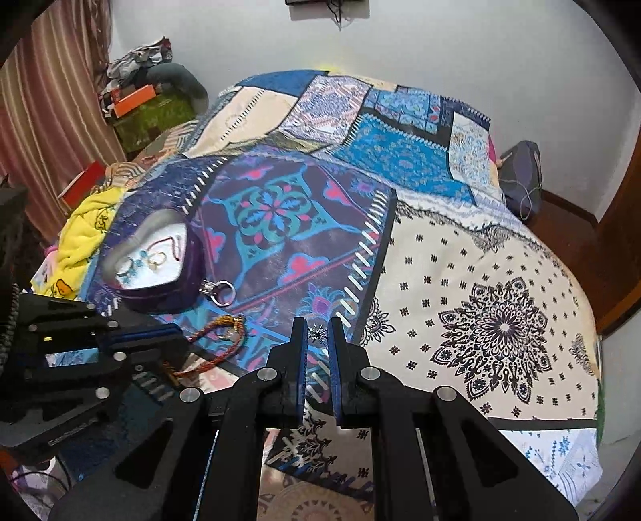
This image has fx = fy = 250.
Along the viewing direction, how far away is the patchwork bedspread seen at (321,209)?
Answer:
22.5cm
What's the straight distance from the patchwork bedspread seen at (321,209) over to the spot at (140,119)?
Answer:
160.6cm
Which is nearer in depth, the spot at (113,184) or the spot at (349,363)?
Answer:
the spot at (349,363)
What distance is there between the spot at (349,363) and the spot at (403,138)?
Answer:
54.5cm
Estimate the true distance between the spot at (165,216) and the spot at (177,375).
Answer:
15.0cm
Range to the spot at (140,119)?
Answer:
105.9cm
